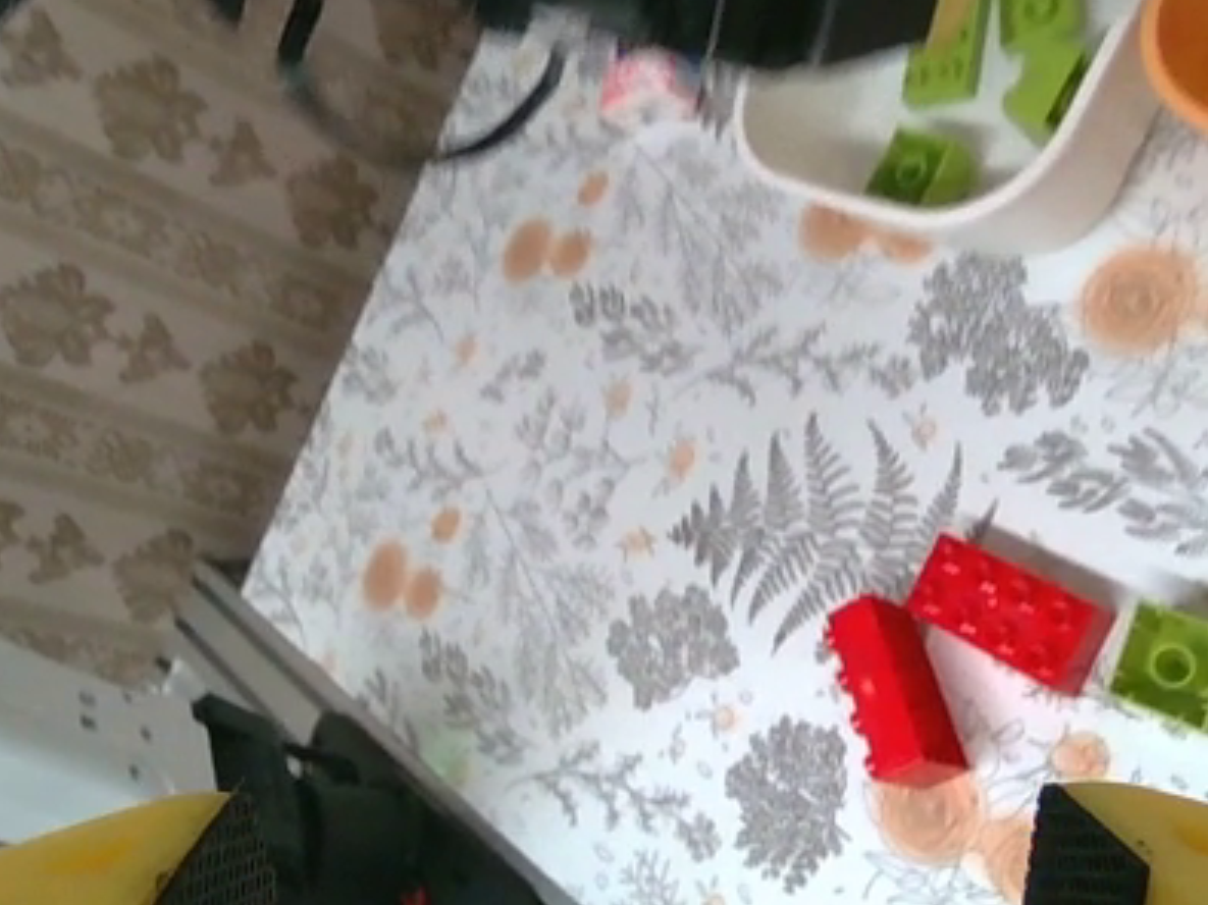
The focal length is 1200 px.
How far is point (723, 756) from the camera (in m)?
0.48
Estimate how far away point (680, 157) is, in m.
0.62
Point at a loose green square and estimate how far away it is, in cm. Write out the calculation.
Location: (1178, 661)
Edges: (1166, 720), (1202, 613)
Size in pixels = sqrt((1202 - 1166)^2 + (720 - 613)^2) = 113 px
Real size: about 3.4 cm
Depth = focal length * real size / size in pixels = 1200 * 3.4 / 113 = 36.1 cm
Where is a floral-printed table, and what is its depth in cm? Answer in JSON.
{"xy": [659, 362], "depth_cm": 58.3}
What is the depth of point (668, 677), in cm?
51.5
